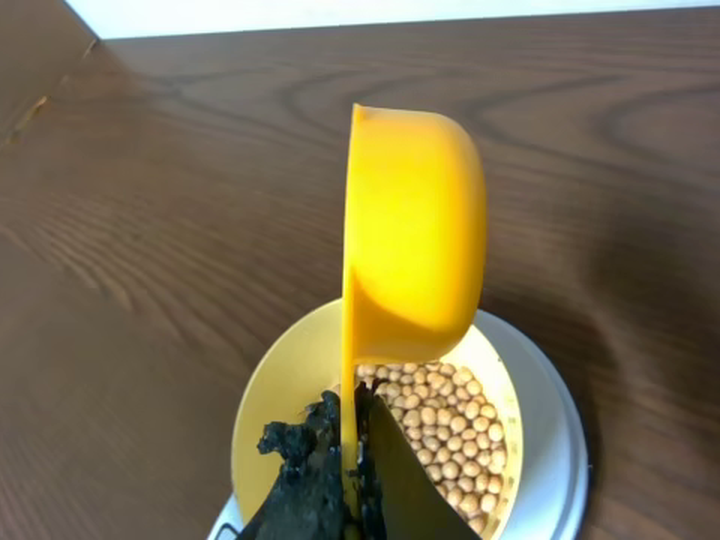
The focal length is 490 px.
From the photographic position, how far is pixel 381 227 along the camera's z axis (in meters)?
0.097

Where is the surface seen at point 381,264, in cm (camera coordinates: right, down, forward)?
(0.4, -0.1, 9.6)

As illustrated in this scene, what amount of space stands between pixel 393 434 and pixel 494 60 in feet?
1.235

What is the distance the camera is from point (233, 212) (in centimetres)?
42.0

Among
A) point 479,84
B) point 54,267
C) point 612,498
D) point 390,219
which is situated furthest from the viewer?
point 54,267

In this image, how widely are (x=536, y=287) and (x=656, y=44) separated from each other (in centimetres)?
19.6

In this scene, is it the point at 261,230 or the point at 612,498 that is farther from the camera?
the point at 261,230

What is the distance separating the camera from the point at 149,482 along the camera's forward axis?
1.033ft

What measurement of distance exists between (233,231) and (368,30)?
244mm

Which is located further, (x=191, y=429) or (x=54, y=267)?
(x=54, y=267)

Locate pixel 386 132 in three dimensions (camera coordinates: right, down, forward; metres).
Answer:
(0.005, -0.029, 0.105)

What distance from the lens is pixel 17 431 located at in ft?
1.278

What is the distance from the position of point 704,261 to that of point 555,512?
0.494 feet

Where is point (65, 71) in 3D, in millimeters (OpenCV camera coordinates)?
(-483, -326, 765)

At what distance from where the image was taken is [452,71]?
40.0cm

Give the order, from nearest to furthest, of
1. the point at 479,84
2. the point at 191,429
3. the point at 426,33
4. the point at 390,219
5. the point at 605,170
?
the point at 390,219
the point at 605,170
the point at 191,429
the point at 479,84
the point at 426,33

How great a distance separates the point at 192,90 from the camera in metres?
0.565

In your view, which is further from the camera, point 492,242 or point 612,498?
point 492,242

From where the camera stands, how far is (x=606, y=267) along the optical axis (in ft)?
0.886

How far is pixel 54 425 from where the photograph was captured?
1.230ft

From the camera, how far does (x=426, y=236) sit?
9.7 centimetres

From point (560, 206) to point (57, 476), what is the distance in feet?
1.306

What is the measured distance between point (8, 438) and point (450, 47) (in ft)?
1.633
